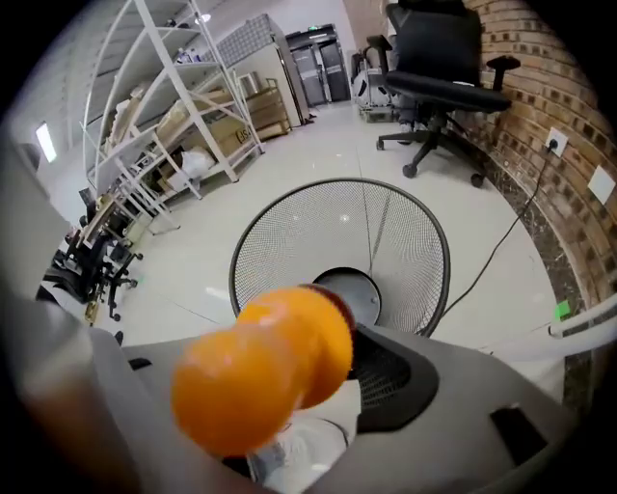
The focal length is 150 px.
[INFO] depth to point (265, 154): 1.283 metres
[INFO] depth to point (203, 265): 0.591 metres
[INFO] depth to point (404, 141): 0.794 metres
